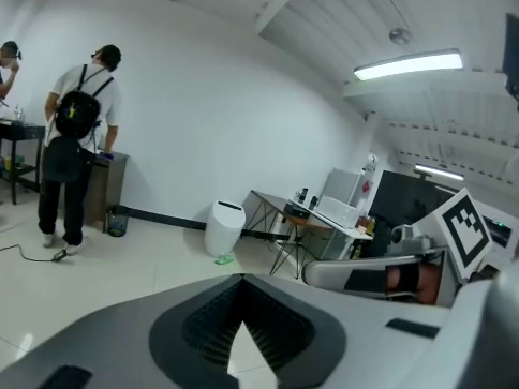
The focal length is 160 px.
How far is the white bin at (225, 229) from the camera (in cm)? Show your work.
Real size ≈ 35.7 cm
Edges: (206, 228), (239, 237)
Apparent size = √((239 − 206)² + (237 − 228)²) = 34 px
Depth = focal length × real size / apparent size = 160 × 35.7 / 34 = 168.0 cm
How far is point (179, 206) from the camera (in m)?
1.96
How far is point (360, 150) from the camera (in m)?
2.61
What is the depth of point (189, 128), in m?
1.73
